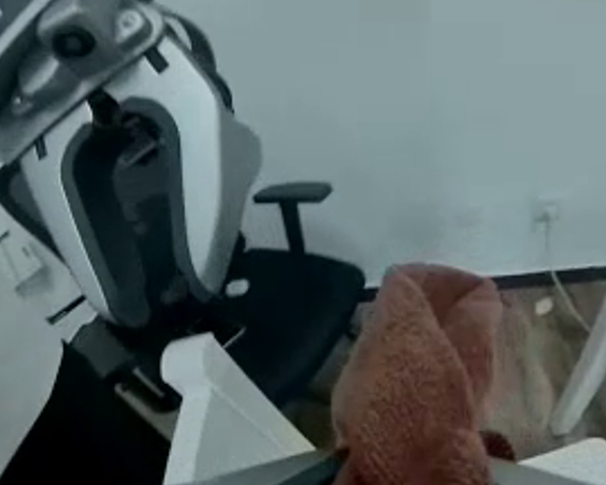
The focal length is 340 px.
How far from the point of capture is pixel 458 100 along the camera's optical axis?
2.789ft

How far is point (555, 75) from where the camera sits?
28.63 inches

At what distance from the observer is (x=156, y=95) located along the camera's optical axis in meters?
0.139

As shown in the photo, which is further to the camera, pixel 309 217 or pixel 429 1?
pixel 309 217

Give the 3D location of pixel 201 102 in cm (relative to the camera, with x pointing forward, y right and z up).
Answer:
(13.7, -4.2, 5.6)

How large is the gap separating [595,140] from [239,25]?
1.096 m

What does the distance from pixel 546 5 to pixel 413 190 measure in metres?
0.658

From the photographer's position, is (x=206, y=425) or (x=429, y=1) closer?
(x=206, y=425)

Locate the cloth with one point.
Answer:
(406, 468)

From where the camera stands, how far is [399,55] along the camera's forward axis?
0.829m

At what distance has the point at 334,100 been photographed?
94.2 centimetres

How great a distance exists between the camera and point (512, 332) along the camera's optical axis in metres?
1.008

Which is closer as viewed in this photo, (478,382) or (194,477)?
(478,382)

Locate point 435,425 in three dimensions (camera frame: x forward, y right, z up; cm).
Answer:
(7.8, 3.4, -4.9)

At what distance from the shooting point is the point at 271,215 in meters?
1.160

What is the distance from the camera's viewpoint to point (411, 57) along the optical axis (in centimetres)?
82.5

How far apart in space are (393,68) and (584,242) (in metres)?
0.913

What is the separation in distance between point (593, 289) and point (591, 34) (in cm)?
92.4
